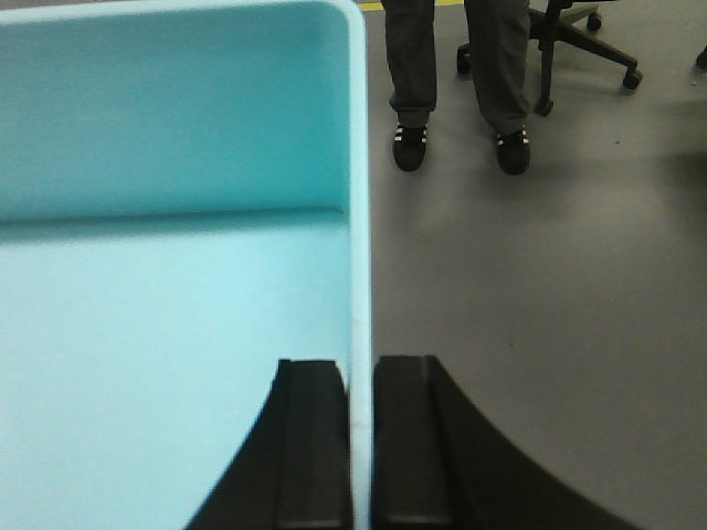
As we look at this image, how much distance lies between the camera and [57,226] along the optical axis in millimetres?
269

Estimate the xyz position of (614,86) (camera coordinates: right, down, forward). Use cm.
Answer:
(87.1, -53.9, 183.2)

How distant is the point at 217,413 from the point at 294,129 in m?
0.12

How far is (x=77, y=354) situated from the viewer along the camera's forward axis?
0.23m

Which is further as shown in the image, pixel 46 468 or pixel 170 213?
pixel 170 213

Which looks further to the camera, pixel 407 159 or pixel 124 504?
pixel 407 159

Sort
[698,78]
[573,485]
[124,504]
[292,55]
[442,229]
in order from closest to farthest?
1. [292,55]
2. [124,504]
3. [573,485]
4. [442,229]
5. [698,78]

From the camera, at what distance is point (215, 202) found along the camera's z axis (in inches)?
9.65

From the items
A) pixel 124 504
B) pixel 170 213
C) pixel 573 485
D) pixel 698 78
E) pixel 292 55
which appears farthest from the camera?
pixel 698 78

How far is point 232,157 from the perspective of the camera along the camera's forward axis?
21.7 centimetres

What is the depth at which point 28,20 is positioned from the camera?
0.611 ft

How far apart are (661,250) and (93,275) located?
1508 mm

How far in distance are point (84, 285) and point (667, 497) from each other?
49.54 inches

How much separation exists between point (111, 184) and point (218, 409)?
10.7 centimetres

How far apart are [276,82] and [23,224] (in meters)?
0.18

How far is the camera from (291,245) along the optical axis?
0.26 m

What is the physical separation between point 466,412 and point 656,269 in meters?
1.52

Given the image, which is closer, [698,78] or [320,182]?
[320,182]

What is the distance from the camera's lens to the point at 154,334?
0.23m

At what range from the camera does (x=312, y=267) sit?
10.25 inches

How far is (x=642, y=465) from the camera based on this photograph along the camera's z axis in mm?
1158

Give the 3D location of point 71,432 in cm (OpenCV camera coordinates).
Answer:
(-11.2, 7.3, 21.8)

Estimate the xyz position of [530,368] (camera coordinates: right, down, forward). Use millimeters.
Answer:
(413, 280, 1275)
